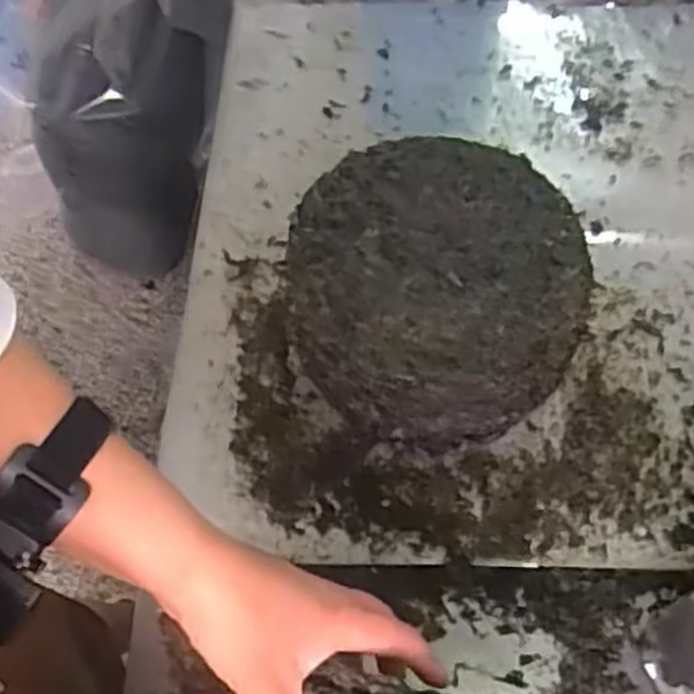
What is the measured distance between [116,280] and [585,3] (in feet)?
3.13

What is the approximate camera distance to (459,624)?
23.13 inches

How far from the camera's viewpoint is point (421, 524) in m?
0.60

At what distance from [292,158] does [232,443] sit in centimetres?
29.0

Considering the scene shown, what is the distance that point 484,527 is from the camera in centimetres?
60.0

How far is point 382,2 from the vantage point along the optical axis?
0.91m

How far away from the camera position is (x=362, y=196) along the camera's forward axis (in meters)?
0.62

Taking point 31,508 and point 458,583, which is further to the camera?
point 458,583

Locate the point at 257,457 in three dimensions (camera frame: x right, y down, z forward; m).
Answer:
(-0.066, 0.081, 0.627)

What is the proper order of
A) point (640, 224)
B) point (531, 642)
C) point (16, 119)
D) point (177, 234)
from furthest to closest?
1. point (16, 119)
2. point (177, 234)
3. point (640, 224)
4. point (531, 642)

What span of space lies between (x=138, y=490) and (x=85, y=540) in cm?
3.2

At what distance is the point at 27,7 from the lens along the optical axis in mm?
1700

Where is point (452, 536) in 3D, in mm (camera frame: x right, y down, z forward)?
(75, 134, 599)

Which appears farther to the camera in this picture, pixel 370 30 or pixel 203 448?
pixel 370 30

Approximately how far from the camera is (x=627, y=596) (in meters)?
0.60

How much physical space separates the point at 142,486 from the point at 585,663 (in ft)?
1.18

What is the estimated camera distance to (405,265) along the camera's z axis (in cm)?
59.0

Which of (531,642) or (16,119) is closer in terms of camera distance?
(531,642)

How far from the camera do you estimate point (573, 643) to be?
58.1 cm

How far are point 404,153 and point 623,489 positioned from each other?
291 millimetres

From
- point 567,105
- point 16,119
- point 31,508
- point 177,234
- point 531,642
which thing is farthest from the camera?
point 16,119

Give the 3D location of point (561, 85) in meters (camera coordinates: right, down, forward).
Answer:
(0.203, -0.247, 0.837)

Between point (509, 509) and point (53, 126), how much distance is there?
3.124 feet
